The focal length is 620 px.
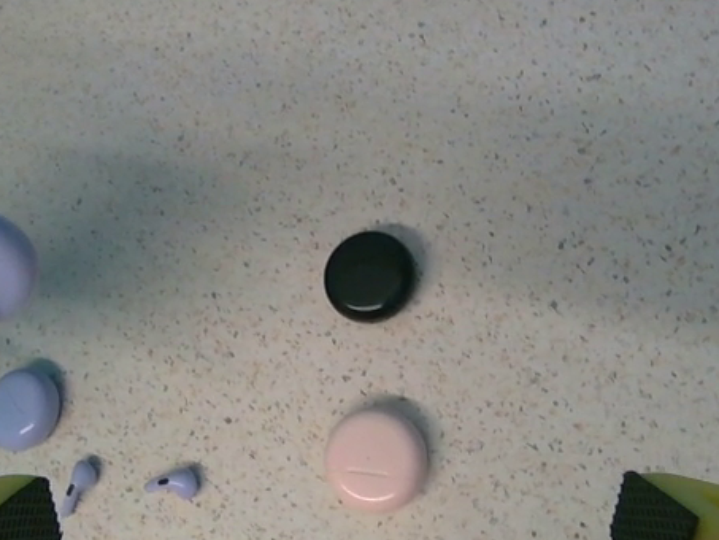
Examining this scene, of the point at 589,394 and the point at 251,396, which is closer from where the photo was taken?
the point at 589,394

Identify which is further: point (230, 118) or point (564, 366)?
point (230, 118)

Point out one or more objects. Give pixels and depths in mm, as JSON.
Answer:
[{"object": "black case", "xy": [370, 275], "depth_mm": 320}]

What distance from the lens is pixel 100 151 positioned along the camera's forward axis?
43.0cm

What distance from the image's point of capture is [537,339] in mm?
306

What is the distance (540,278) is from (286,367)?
0.461 feet

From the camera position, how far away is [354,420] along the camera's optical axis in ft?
0.984

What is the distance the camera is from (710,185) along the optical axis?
12.06 inches

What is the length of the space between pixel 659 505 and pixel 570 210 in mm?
254

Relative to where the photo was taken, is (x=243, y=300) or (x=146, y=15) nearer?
(x=243, y=300)

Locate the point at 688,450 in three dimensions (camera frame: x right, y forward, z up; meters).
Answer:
(0.141, 0.274, -0.078)

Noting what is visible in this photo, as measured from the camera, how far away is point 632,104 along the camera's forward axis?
0.330 meters

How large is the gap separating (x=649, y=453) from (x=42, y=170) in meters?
0.423

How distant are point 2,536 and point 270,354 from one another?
266 mm

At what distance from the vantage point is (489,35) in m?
0.368

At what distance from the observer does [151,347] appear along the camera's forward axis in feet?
1.203

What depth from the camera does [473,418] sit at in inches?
11.90

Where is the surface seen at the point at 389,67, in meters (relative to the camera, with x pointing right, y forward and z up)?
(0.018, 0.381, 0.123)
